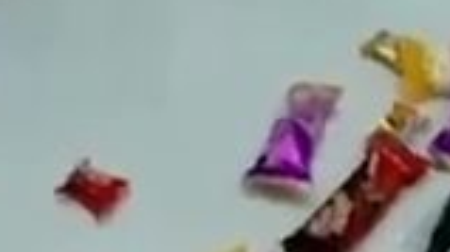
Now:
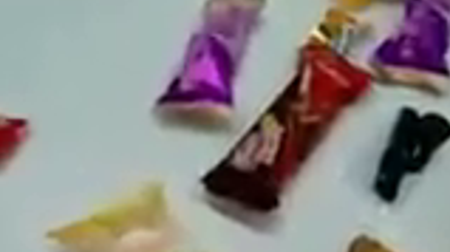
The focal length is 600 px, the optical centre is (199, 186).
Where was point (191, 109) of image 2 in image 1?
[274, 182]
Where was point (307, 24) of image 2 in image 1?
[376, 114]
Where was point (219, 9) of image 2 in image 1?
[301, 97]
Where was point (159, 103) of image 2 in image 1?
[247, 175]
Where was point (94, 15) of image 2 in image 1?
[189, 92]
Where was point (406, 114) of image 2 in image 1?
out of view
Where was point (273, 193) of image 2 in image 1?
out of view
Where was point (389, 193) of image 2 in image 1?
out of view
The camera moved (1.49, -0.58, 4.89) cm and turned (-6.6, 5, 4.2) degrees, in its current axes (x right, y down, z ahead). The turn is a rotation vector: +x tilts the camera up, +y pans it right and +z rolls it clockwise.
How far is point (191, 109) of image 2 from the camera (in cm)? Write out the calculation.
Match in image 1: (274, 182)
Lens distortion: small
With the camera's turn undone = (274, 182) rotated by (6.6, -5, -4.2) degrees = (219, 109)
Shift in x = 219 - 191 = 28 px
Pixels from centre = 219 - 199 = 20 px
Depth = (focal length * move right - pixels from centre * move ahead) / shift = (600 * 1.49 - 20 * 4.89) / 28 = (894 - 97.8) / 28 = 796.2 / 28 = 28.4 cm
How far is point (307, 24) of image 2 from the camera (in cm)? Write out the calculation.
Match in image 1: (376, 114)
Lens distortion: too large to triangulate
Depth by eye ~ 31.7 cm
